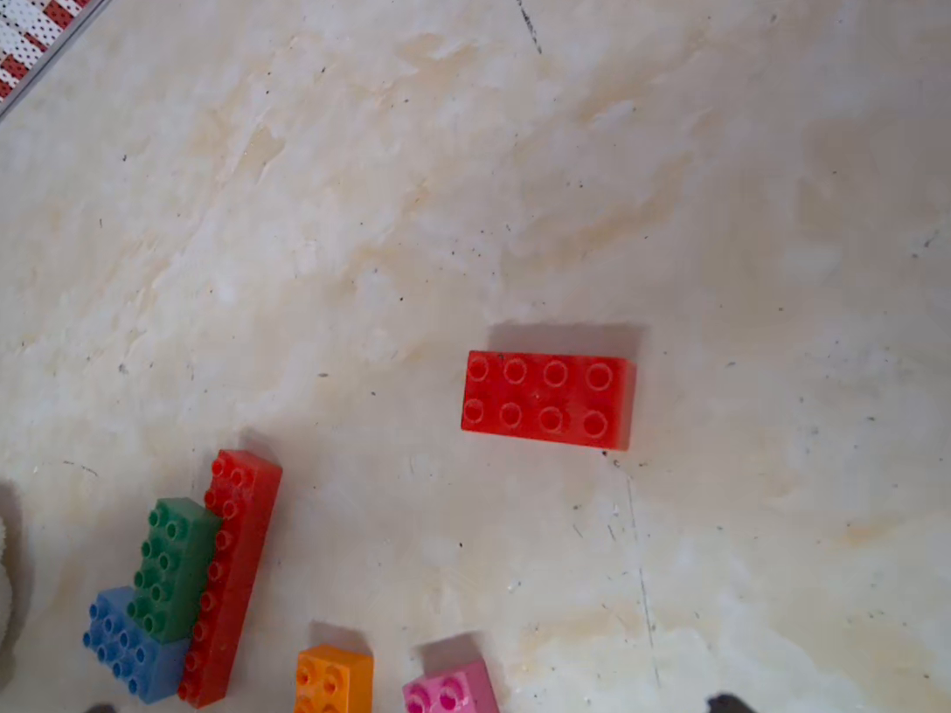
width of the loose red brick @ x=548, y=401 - 0.03 meters
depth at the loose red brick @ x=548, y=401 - 0.23 meters
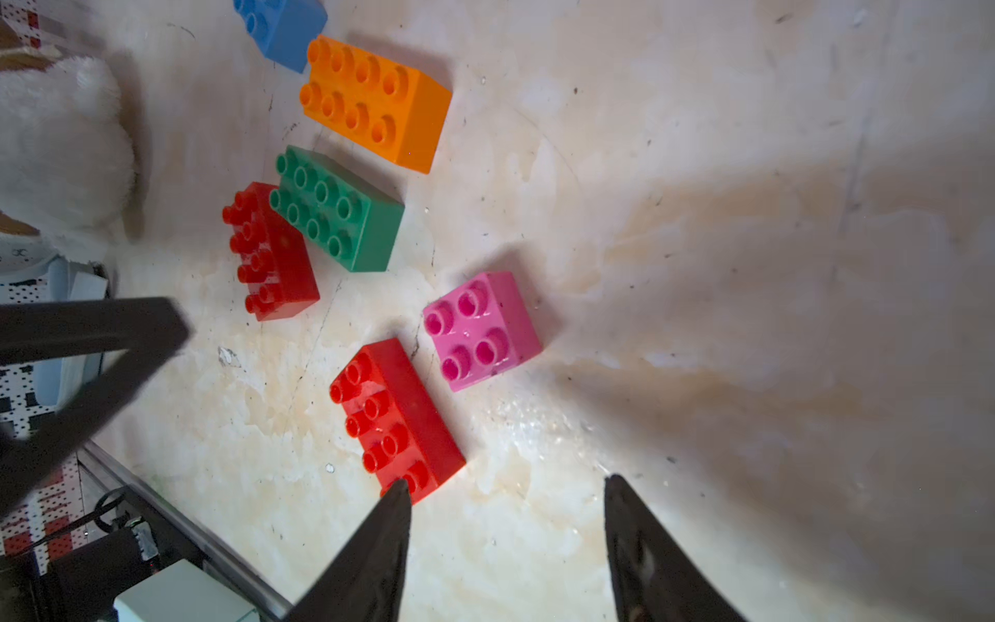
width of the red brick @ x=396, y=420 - 0.04 meters
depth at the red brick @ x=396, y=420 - 0.15 meters
